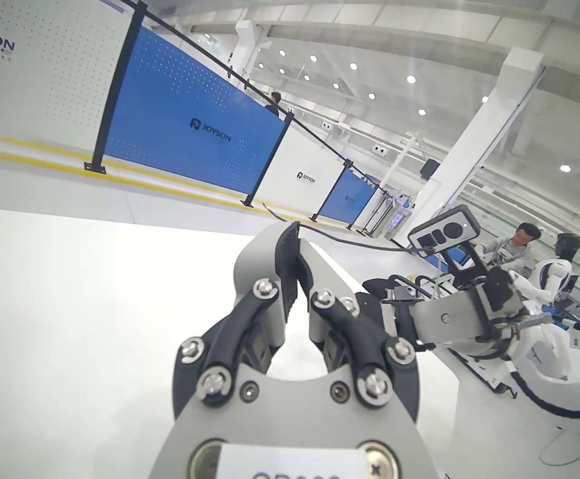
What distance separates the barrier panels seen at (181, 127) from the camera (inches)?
73.4 in from the camera.
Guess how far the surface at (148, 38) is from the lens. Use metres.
Depth: 1.411 m.
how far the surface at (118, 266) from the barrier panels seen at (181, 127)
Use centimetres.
Around 201.5 cm, point to point.
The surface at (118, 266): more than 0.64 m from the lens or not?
no
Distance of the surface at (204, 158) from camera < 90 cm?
no
